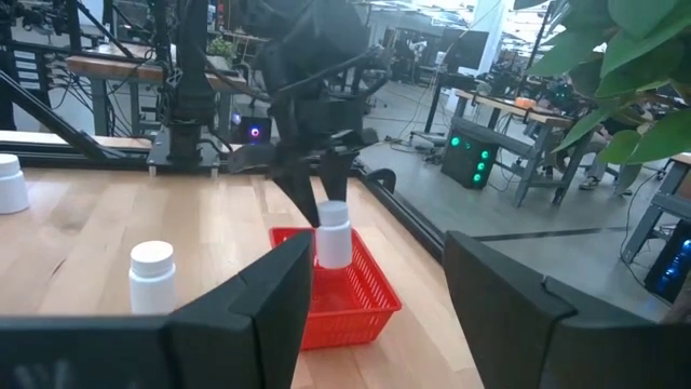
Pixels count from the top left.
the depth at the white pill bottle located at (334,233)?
39.6 centimetres

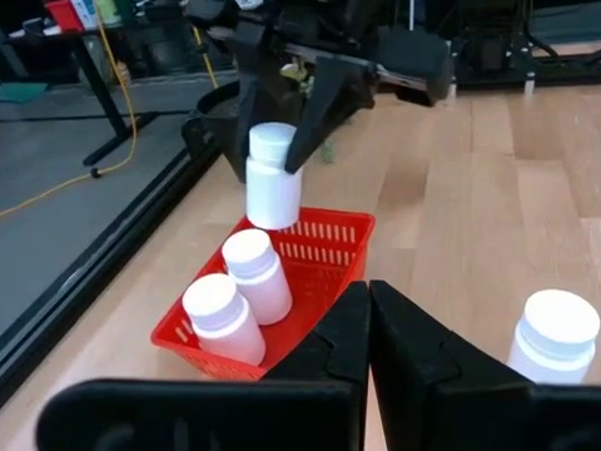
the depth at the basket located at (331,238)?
34.4 centimetres

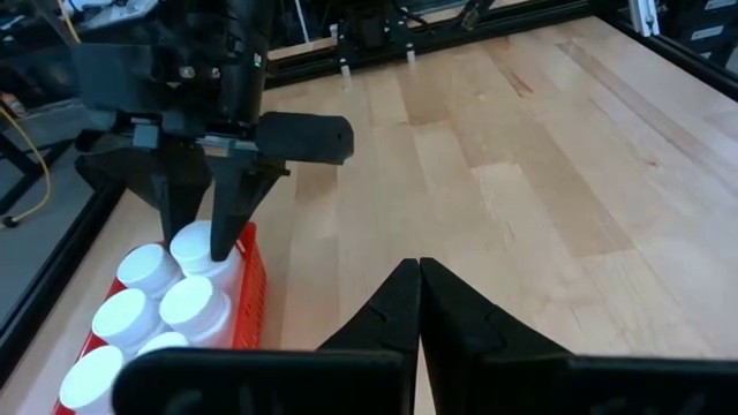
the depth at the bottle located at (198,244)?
25.8 centimetres

